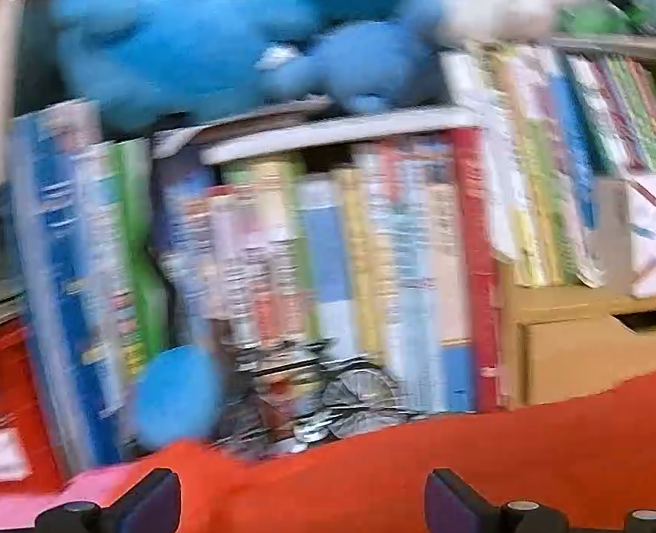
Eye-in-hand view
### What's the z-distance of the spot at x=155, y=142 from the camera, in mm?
I'd estimate 395 millimeters.

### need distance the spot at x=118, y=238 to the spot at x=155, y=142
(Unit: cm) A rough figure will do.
Looks like 7 centimeters.

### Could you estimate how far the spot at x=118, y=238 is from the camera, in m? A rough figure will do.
0.39 meters from the camera.

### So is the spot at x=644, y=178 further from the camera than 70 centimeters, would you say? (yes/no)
no

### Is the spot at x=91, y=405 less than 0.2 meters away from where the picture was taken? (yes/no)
no

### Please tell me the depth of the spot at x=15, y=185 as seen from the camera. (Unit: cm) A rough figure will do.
That's 36 centimeters.

